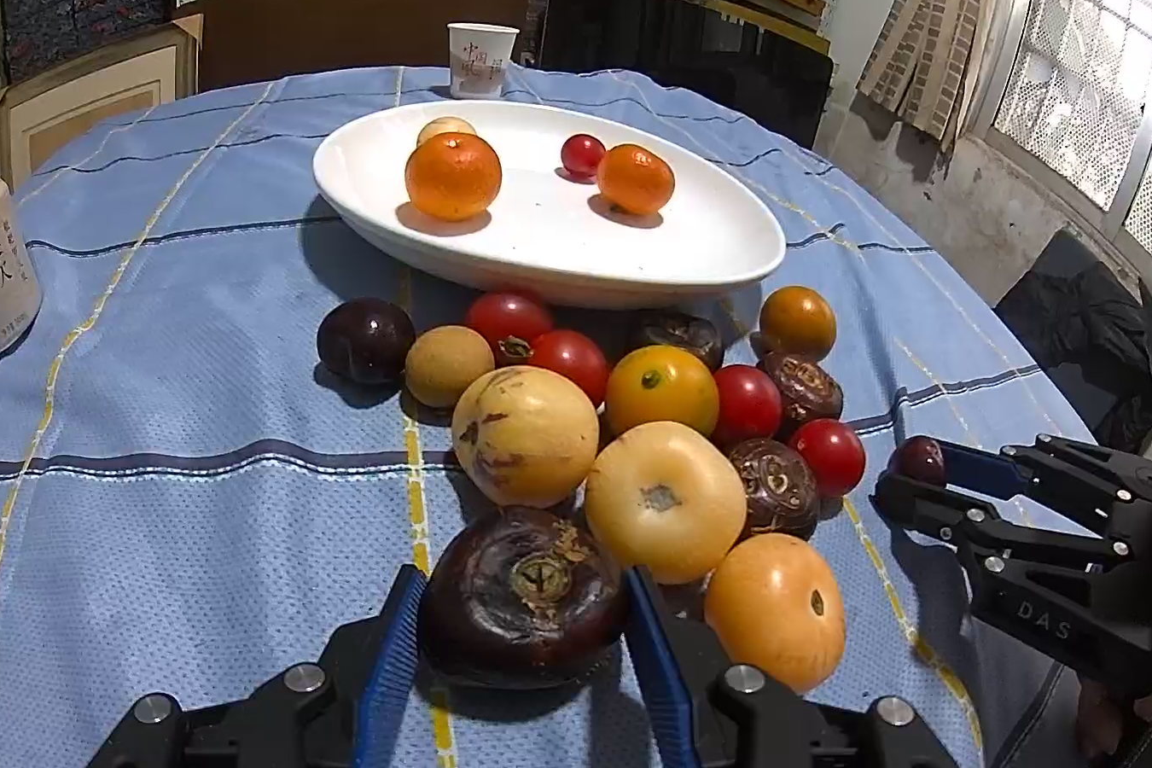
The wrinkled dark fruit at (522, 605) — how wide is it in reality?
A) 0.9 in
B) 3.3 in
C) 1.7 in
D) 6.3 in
C
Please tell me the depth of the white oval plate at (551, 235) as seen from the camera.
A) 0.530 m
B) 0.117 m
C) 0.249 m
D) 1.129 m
C
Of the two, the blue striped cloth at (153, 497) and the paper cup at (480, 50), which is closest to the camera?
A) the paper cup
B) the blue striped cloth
B
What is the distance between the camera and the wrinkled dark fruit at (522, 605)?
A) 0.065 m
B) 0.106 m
B
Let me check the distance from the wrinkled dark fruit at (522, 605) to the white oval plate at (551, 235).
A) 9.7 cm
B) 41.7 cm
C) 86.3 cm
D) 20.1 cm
D
